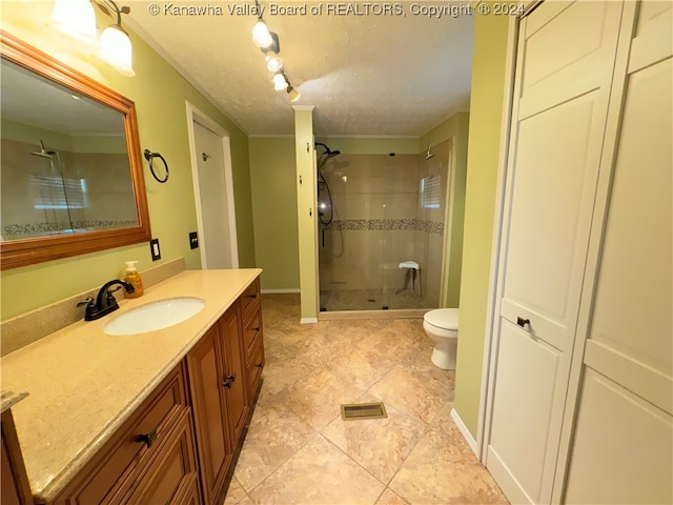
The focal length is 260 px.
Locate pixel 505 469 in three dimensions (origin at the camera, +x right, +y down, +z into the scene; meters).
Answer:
(0.77, 0.99, 1.19)

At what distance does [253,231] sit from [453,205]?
8.60ft

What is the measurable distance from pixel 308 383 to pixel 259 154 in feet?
9.63

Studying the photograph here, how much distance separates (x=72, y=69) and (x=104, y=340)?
1.09 meters

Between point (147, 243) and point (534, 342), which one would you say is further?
point (147, 243)

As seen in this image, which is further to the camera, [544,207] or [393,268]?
[393,268]

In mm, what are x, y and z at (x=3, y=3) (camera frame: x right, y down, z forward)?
(-1086, -811, 850)

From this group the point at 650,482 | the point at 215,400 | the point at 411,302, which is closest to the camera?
the point at 650,482

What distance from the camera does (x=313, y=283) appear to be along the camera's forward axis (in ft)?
9.44

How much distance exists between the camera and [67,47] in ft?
3.44

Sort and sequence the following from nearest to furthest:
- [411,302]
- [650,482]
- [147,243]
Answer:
[650,482] < [147,243] < [411,302]

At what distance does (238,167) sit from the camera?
3119 millimetres

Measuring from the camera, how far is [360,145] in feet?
11.5

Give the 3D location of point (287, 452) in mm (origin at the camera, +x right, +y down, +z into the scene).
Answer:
(-265, 1086, 1413)

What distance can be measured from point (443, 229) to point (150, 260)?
275 cm

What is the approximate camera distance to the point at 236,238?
9.71 ft

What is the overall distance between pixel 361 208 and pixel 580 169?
2945 mm

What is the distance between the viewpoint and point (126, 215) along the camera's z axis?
134 centimetres

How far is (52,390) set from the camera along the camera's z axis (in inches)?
26.1

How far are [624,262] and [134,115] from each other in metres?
2.12

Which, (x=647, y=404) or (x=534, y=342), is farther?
(x=534, y=342)

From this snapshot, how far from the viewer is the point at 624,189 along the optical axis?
71 cm

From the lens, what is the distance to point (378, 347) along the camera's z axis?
7.98 ft
